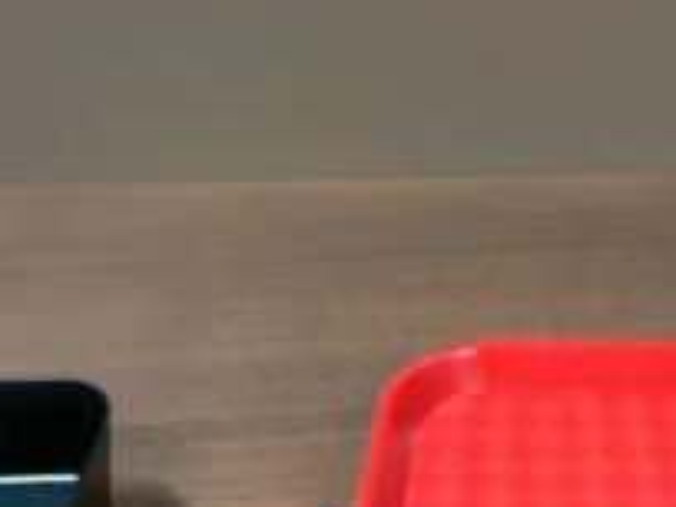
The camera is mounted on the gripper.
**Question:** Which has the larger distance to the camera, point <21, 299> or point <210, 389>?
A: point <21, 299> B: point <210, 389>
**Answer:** A: point <21, 299>

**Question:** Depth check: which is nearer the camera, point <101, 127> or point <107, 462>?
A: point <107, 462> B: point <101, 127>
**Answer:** A: point <107, 462>

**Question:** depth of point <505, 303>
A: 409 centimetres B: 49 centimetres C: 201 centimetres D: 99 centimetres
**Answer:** B: 49 centimetres

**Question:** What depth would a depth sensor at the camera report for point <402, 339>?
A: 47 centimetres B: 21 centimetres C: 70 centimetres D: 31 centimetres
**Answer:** A: 47 centimetres

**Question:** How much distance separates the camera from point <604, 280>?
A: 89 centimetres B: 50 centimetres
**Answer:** B: 50 centimetres

